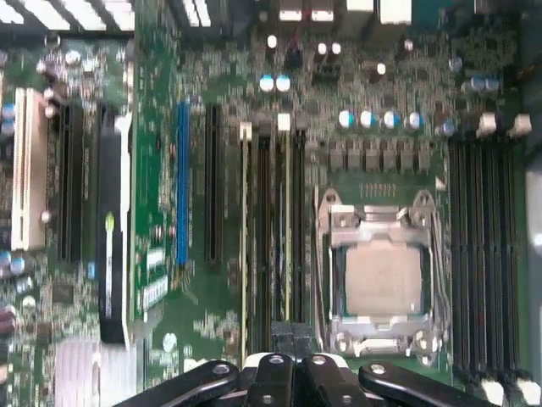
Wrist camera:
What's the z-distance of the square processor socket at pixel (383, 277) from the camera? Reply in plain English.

Close to 18.9cm.

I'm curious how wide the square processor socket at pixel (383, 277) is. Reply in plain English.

Somewhere near 4.4cm.

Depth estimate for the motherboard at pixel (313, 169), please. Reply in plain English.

The camera is 19.7cm from the motherboard at pixel (313, 169).

